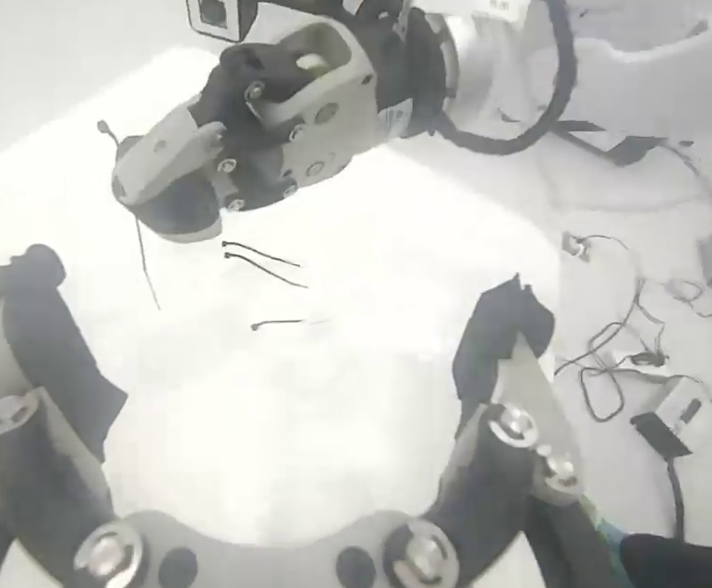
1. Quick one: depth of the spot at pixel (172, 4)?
1.658 m
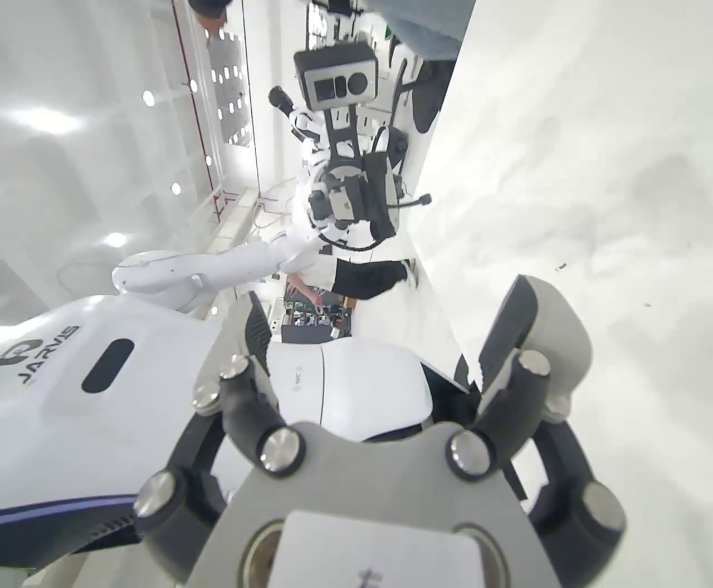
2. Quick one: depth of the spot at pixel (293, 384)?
0.375 m
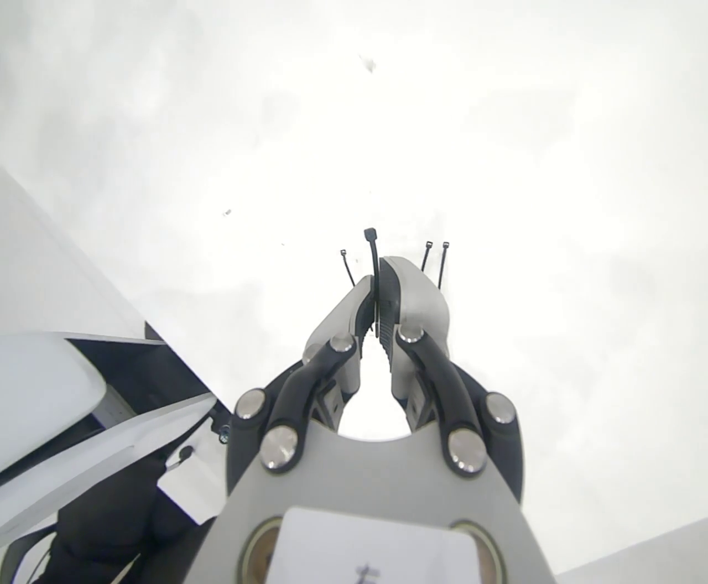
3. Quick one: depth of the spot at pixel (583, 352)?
0.212 m
